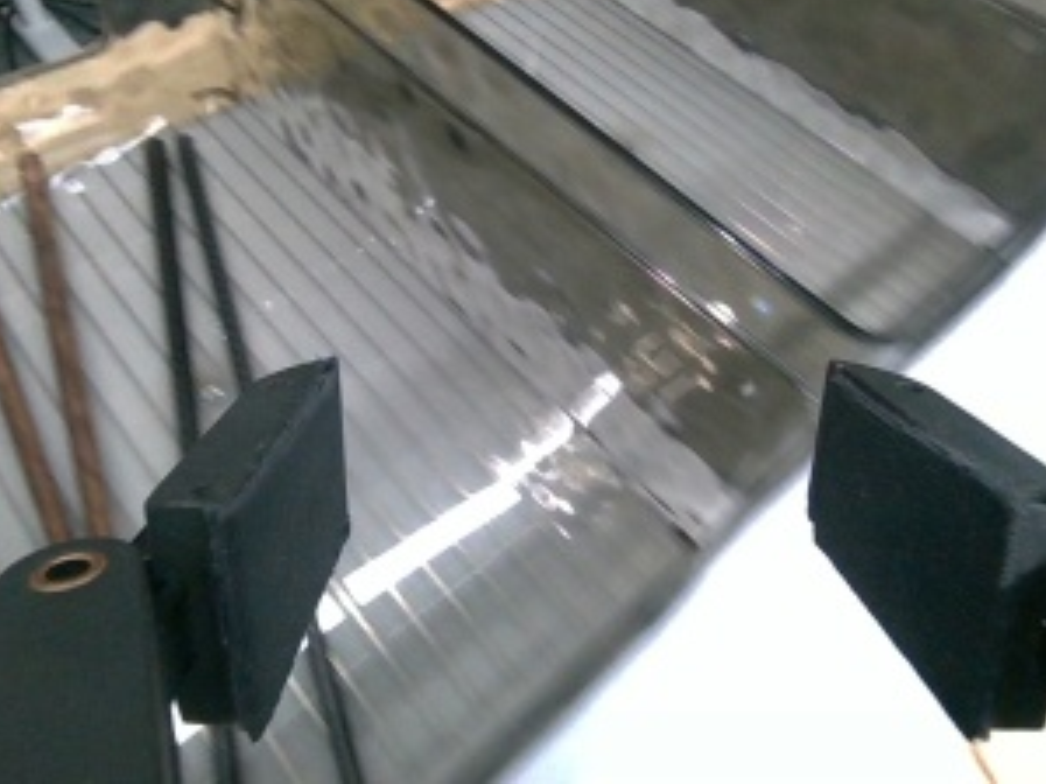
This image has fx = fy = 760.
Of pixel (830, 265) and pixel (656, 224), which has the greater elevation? pixel (656, 224)
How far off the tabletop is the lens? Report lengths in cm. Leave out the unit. 19.5
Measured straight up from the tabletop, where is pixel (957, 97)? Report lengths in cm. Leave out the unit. 3.4
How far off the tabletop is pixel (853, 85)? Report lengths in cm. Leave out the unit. 1.6
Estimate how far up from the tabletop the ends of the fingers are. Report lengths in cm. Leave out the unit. 9.7
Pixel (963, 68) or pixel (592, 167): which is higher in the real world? pixel (592, 167)
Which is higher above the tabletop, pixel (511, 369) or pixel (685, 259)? pixel (685, 259)
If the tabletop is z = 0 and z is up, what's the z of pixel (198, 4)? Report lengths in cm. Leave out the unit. 3.3
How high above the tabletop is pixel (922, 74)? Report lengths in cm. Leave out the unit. 3.4
